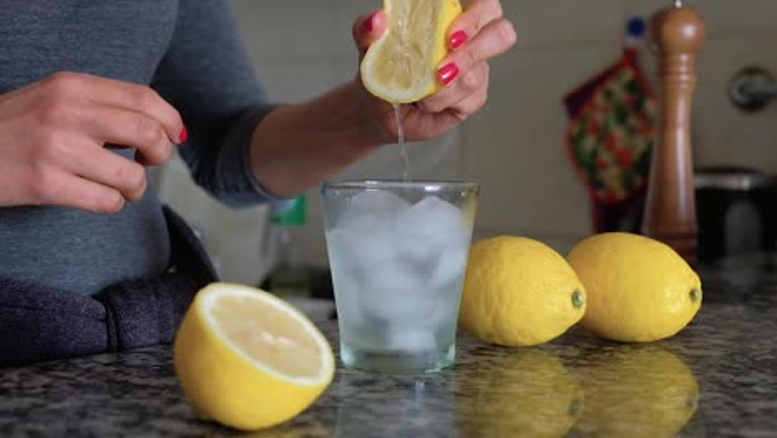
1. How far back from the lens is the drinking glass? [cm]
77.9 cm.
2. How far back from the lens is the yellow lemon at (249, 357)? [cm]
68.5 cm.
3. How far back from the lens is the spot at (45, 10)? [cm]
98.2 cm.
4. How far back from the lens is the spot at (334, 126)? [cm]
114.8 cm.
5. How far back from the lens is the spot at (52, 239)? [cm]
98.7 cm.
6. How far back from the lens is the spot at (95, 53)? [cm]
101.2 cm.
